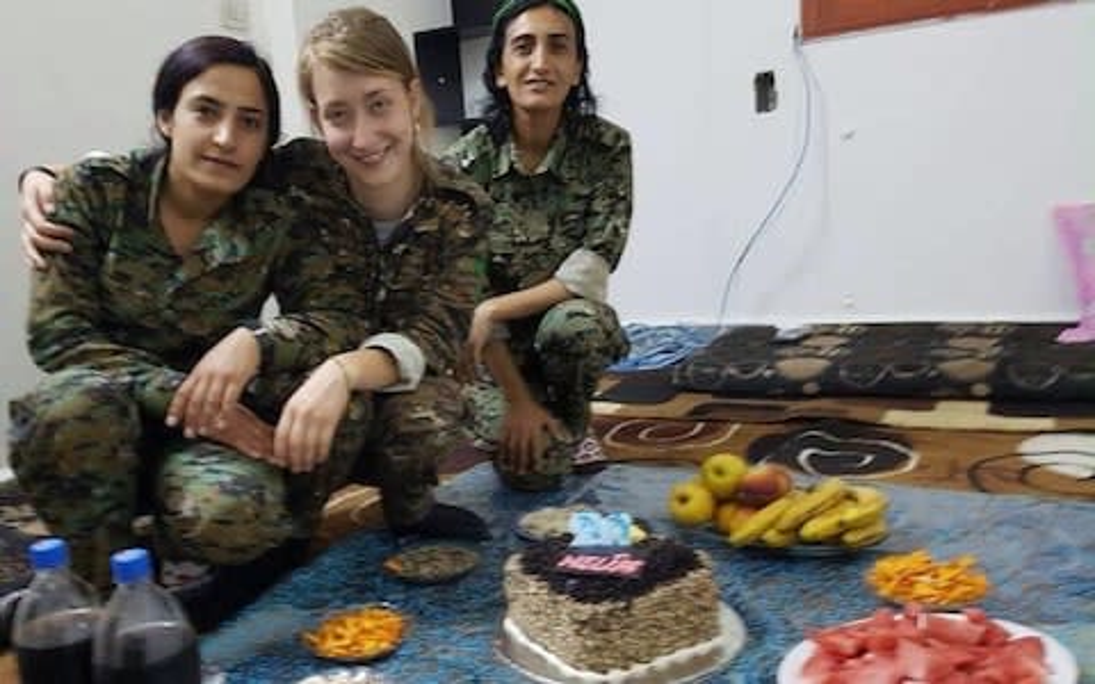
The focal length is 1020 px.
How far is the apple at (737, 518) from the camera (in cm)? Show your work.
Edges: (715, 511), (756, 511)
Real size ≈ 5.9 cm
Size in pixels = 756 − 715 = 41 px
Depth = focal length × real size ÷ size in pixels = 1020 × 5.9 ÷ 41 = 146.8 cm
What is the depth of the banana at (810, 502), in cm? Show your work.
Edges: (773, 528), (844, 482)
Real size ≈ 11.5 cm
Size in pixels = √((844 − 773)² + (528 − 482)²) = 85 px
Depth = focal length × real size ÷ size in pixels = 1020 × 11.5 ÷ 85 = 138.0 cm
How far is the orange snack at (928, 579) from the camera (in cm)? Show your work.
Edges: (866, 574), (989, 585)
Real size ≈ 14.6 cm
Size in pixels = √((989 − 866)² + (585 − 574)²) = 123 px
Depth = focal length × real size ÷ size in pixels = 1020 × 14.6 ÷ 123 = 121.1 cm
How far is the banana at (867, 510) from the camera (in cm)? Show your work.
Edges: (844, 508), (886, 508)
Real size ≈ 5.7 cm
Size in pixels = 886 − 844 = 42 px
Depth = focal length × real size ÷ size in pixels = 1020 × 5.7 ÷ 42 = 138.4 cm
